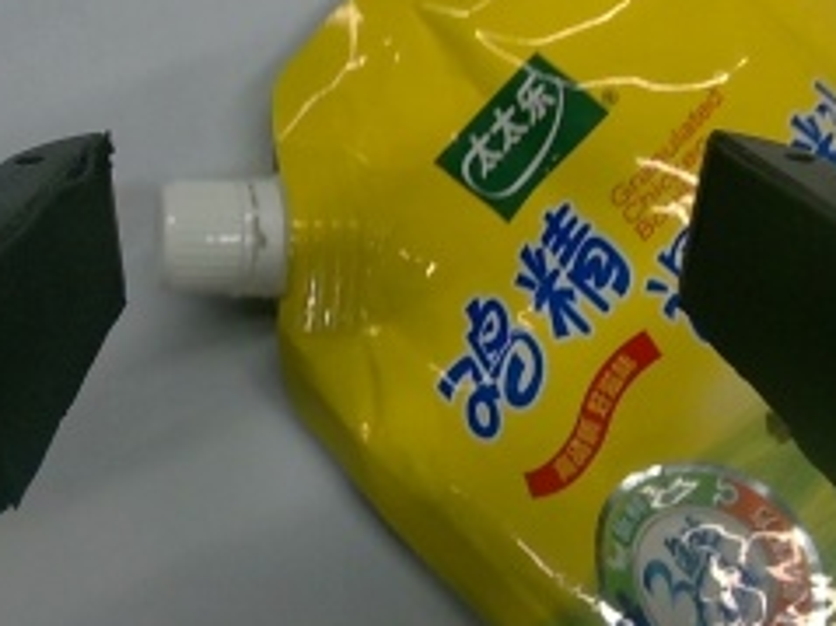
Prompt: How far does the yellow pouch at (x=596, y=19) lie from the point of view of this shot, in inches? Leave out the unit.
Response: 6.1

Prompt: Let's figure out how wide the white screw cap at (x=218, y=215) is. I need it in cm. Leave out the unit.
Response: 2.1

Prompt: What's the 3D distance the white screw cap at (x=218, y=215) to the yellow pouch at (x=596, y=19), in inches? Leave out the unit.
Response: 3.4

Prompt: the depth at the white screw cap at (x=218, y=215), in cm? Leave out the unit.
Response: 13.0

